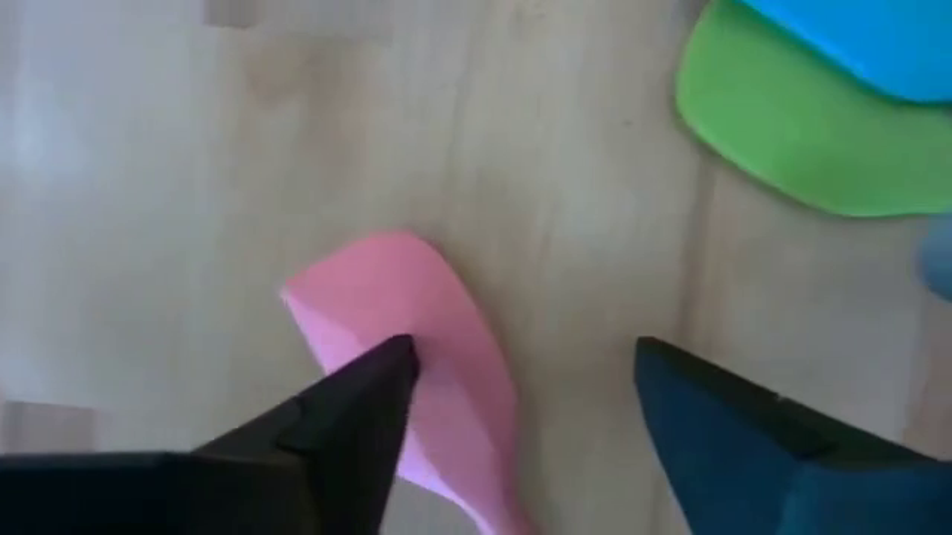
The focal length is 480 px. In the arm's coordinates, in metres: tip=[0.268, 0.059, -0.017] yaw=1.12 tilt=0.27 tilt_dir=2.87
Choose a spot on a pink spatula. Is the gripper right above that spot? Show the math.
Pink spatula: pixel (384, 290)
Going straight down, the gripper lands at: (524, 355)
Error right in the image ~ -0.026 m
Error up in the image ~ 0.017 m
Image right, in the arm's axes = (cos(yaw), sin(yaw)) = (cos(1.12), sin(1.12)) = (0.436, 0.900)
Image up, in the arm's axes = (-sin(yaw), cos(yaw)) = (-0.900, 0.436)
Move = error right * image right + error up * image up = -0.026 * (0.436, 0.900) + 0.017 * (-0.900, 0.436) = (-0.027, -0.016) m
New position = tip + move = (0.268, 0.059) + (-0.027, -0.016) = (0.241, 0.043) m
Length of the move = sqrt((-0.027)**2 + (-0.016)**2) = 0.031 m
Lined up (within 0.02 m)? 0.031 >= 0.02, so no
